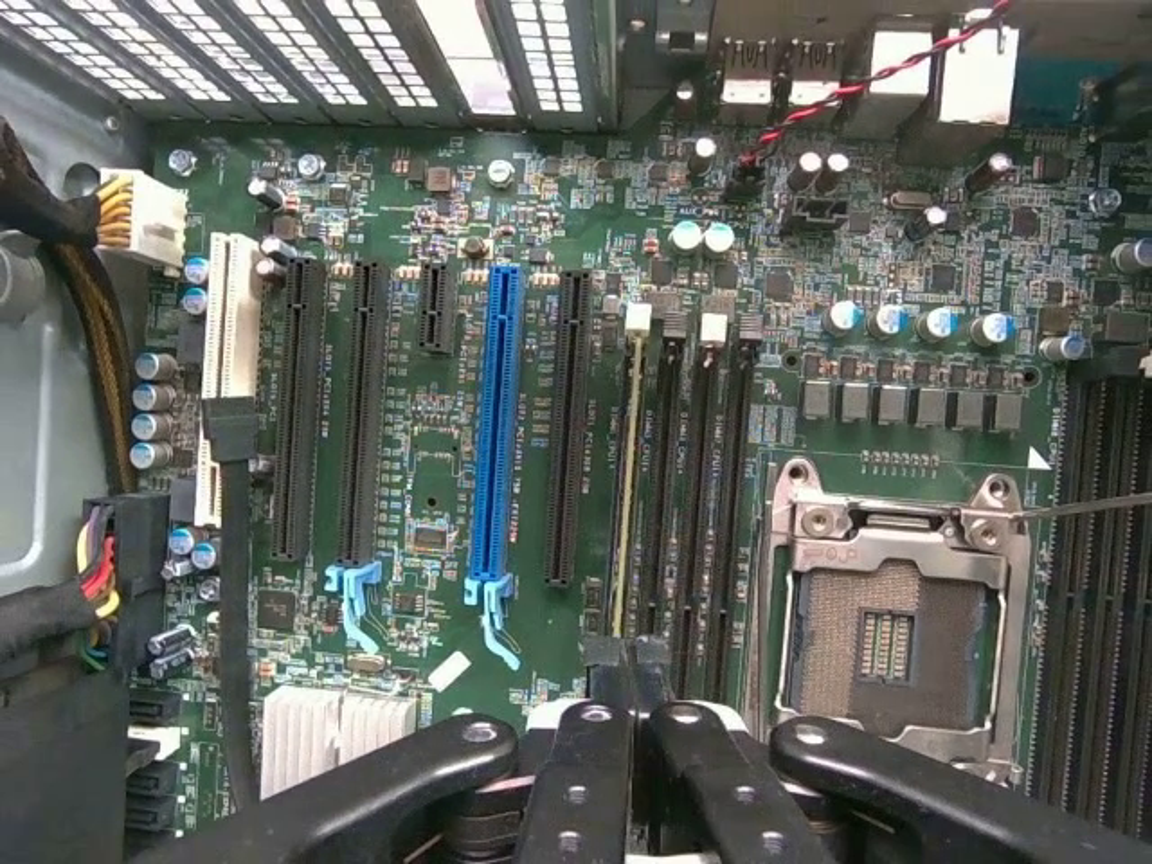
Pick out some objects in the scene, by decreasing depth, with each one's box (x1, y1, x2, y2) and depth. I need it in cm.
green motherboard: [142, 122, 1109, 830], 21.2 cm
white expansion slot: [261, 686, 418, 797], 21.1 cm
black expansion slot: [337, 261, 391, 565], 21.0 cm
black expansion slot: [270, 259, 326, 562], 20.6 cm
black expansion slot: [545, 270, 592, 587], 20.6 cm
black expansion slot: [637, 311, 688, 635], 20.6 cm
white power connector: [99, 167, 187, 268], 20.6 cm
black expansion slot: [671, 347, 720, 698], 20.6 cm
white expansion slot: [194, 232, 263, 527], 20.5 cm
blue expansion slot: [464, 265, 522, 668], 20.4 cm
black expansion slot: [418, 263, 455, 355], 20.4 cm
silver CPU socket: [745, 459, 1031, 783], 20.2 cm
black cable: [202, 398, 259, 810], 19.8 cm
black expansion slot: [1030, 373, 1152, 839], 19.7 cm
black expansion slot: [706, 315, 763, 702], 19.5 cm
black cable: [0, 117, 137, 495], 17.0 cm

